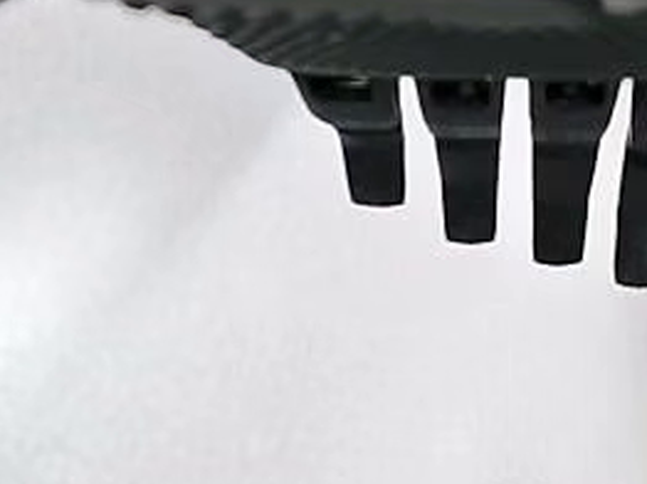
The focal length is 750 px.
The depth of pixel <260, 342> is 72.4 cm.
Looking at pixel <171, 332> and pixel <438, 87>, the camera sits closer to pixel <438, 87>.
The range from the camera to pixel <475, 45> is 8.0 cm.
